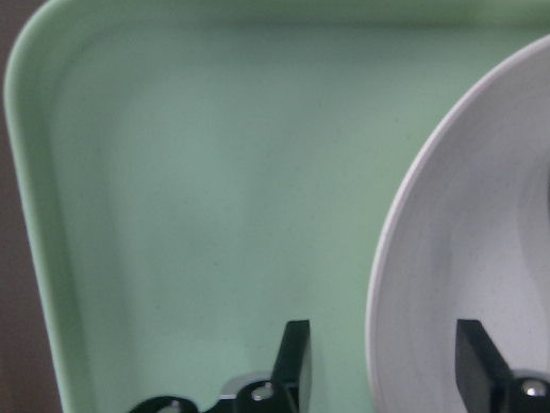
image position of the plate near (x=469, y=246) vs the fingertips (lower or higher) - higher
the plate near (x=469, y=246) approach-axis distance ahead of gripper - 3.5 centimeters
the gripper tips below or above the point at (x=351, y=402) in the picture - above
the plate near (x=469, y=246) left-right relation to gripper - right
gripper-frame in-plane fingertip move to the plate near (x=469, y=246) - 3.3 centimeters right, 2.6 centimeters up
